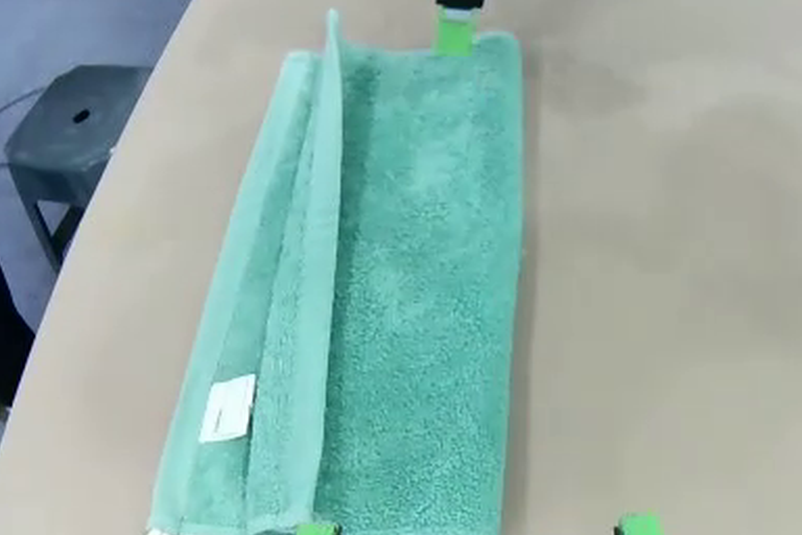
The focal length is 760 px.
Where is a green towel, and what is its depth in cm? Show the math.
Location: (362, 293)
Endpoints: (216, 273), (514, 299)
Apparent size = √((514 − 216)² + (299 − 273)²) = 299 px
True size ≈ 17.0 cm
Depth = focal length × true size ÷ apparent size = 760 × 17.0 ÷ 299 = 43.2 cm
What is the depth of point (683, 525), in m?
0.342
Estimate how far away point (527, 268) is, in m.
0.415
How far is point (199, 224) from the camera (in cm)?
43.6
